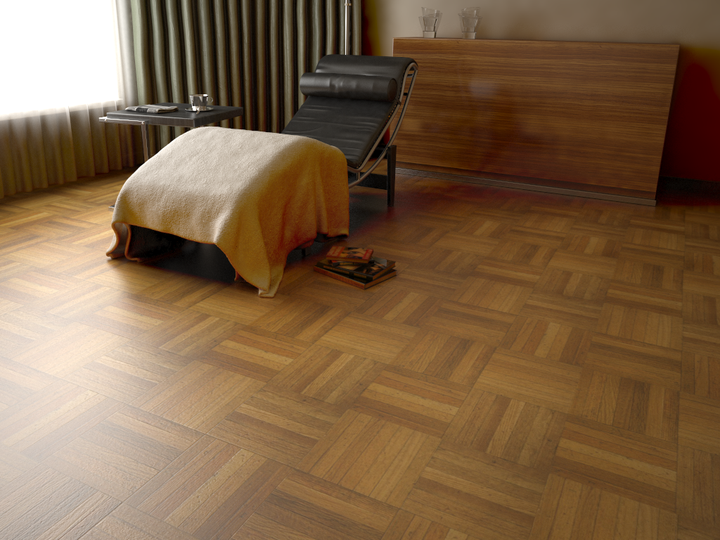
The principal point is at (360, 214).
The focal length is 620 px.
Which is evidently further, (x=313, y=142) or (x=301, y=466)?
(x=313, y=142)

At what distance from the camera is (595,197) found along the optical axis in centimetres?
372

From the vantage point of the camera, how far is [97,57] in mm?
3774

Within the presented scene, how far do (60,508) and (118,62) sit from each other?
3.23m

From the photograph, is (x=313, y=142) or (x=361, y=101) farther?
(x=361, y=101)

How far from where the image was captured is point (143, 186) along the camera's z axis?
2464mm

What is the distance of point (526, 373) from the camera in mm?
1824

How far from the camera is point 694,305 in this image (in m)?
2.29

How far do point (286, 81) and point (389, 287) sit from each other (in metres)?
2.41

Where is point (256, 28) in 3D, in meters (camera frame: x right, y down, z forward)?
(-0.70, -1.26, 4.21)

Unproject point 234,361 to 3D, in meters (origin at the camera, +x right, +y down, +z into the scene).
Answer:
(-0.38, 0.44, 1.86)

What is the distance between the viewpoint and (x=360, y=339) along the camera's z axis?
200 centimetres

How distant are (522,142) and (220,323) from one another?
2.41 metres

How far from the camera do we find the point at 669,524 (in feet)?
4.18

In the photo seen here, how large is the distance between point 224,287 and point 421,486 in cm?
125

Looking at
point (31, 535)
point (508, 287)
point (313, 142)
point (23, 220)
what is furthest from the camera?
point (23, 220)

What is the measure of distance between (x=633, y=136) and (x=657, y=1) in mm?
860

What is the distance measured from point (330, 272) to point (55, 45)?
2.25m

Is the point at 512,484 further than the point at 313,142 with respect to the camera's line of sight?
No

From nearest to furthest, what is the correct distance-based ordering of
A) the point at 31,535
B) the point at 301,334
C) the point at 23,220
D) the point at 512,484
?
the point at 31,535
the point at 512,484
the point at 301,334
the point at 23,220

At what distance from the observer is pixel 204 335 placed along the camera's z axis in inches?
79.1

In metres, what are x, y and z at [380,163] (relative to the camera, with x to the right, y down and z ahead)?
(0.15, -0.37, 4.56)

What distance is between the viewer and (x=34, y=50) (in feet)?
11.3
